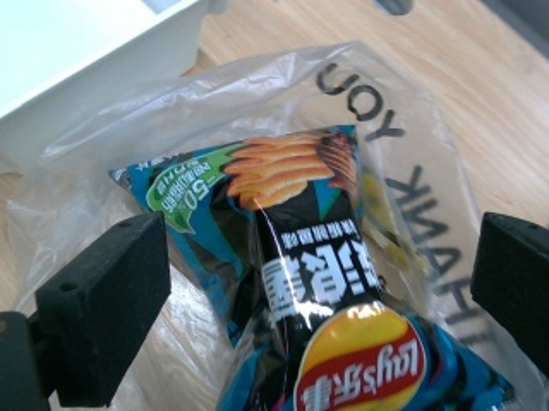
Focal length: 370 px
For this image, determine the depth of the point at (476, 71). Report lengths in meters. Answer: It's 0.358 m away.
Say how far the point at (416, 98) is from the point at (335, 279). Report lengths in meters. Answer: I get 0.153 m.
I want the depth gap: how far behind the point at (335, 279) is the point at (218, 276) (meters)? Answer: Around 0.069 m, I think.
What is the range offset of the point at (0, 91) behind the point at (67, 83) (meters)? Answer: 0.066 m farther.
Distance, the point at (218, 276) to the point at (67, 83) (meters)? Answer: I get 0.130 m.
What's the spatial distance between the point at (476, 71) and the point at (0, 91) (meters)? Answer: Just about 0.401 m.
